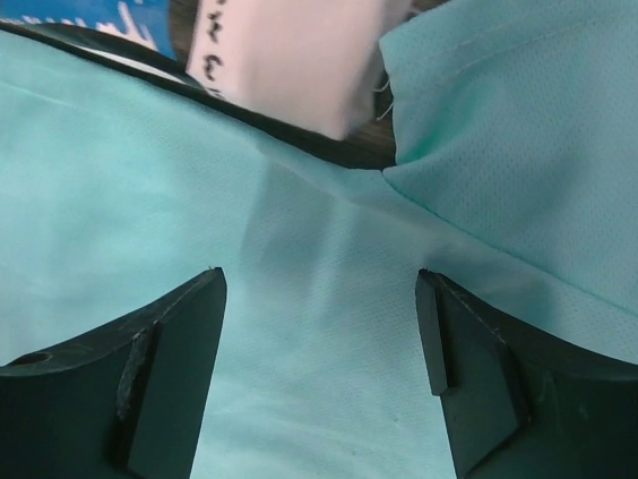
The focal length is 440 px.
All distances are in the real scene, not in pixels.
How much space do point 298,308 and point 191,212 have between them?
5.3 cm

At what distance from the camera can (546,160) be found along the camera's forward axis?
0.119m

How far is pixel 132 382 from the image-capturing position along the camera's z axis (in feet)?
0.272

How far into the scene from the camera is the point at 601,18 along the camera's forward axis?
0.107 meters

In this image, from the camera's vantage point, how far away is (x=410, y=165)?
13.3cm

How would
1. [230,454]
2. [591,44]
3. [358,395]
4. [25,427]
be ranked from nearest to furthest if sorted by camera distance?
[25,427] < [591,44] < [358,395] < [230,454]

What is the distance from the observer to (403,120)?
129mm

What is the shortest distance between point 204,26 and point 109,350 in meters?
0.081

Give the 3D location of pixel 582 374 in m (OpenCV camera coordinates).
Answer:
(0.037, 0.019, 0.062)

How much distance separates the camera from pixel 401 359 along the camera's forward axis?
15.7cm

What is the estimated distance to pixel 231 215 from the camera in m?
0.162

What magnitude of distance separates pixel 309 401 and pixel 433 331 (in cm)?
6.6

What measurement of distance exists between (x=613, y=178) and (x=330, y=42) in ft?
0.276

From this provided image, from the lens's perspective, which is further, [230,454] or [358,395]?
[230,454]

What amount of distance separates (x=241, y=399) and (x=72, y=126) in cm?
12.7

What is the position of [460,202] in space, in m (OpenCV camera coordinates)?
(0.042, -0.011, 0.130)

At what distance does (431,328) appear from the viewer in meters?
0.137

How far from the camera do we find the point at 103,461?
0.246ft

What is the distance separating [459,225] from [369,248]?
3.1 centimetres

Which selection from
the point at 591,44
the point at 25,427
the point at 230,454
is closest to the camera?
the point at 25,427

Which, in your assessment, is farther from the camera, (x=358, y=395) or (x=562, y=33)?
(x=358, y=395)

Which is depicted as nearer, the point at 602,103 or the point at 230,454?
the point at 602,103

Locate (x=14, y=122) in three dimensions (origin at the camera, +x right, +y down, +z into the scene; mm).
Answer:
(-122, -47, 178)
